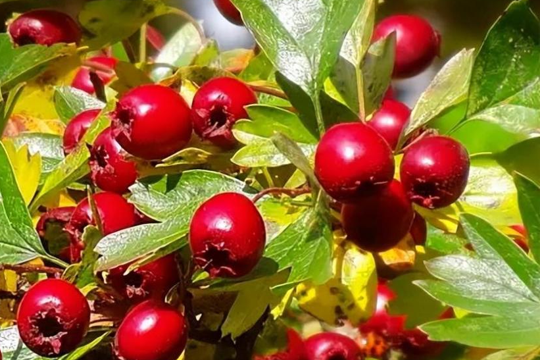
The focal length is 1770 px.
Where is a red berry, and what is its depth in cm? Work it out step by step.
Location: (227, 235)
Opposite edges: (223, 276), (230, 192)
Apparent span = √((230 - 223)² + (276 - 192)²) = 84 px
Actual span ≈ 1.1 cm
Distance = focal length × actual span / apparent span = 1770 × 1.1 / 84 = 23.2 cm
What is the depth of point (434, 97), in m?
0.253
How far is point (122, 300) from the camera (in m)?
0.248
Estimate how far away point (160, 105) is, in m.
0.247
